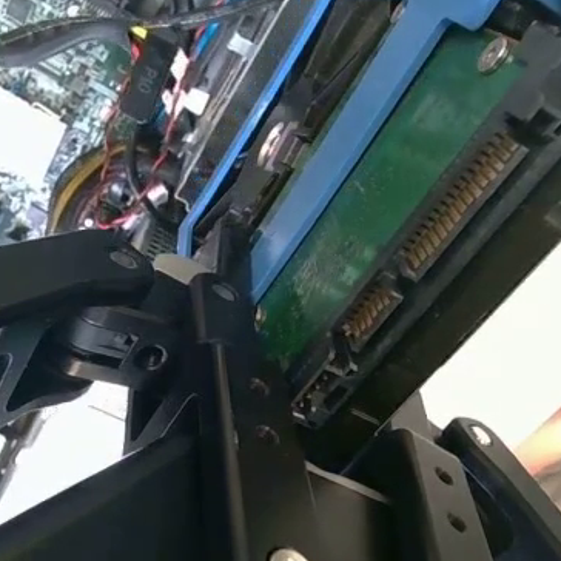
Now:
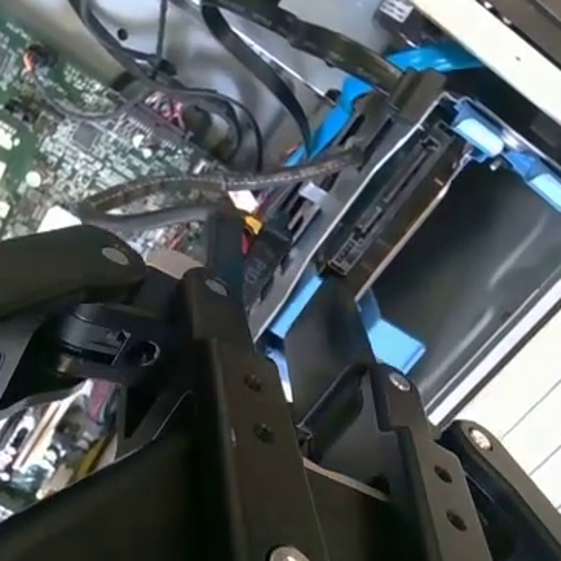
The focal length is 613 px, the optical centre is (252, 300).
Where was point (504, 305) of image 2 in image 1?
hidden
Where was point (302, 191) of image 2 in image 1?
[229, 44]
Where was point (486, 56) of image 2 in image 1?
out of view
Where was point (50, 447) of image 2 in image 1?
hidden
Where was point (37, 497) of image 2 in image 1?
hidden
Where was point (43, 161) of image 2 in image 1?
out of view
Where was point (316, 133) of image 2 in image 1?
out of view
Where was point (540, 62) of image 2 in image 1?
out of view
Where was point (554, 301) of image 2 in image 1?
hidden
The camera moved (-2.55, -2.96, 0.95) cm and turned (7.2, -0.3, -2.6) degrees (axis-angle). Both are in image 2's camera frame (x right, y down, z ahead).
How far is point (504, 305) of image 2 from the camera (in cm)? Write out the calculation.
Match in image 1: hidden, so can't triangulate
Depth by eye ≈ 22.4 cm
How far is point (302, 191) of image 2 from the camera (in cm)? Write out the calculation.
Match in image 1: (229, 44)
Lens distortion: small
With the camera's turn undone = (229, 44) rotated by (-7.2, 0.3, 2.6) degrees = (243, 130)
Parallax in y = 130 − 191 = -61 px
Pixels from centre = 130 − 300 = -170 px
Depth = (focal length × move down − pixels from centre × move ahead) / parallax = (613 × (-2.96) − (-170) × 0.95) / (-61) = (-1814.48 − (-161.5)) / (-61) = -1652.98 / (-61) = 27.1 cm
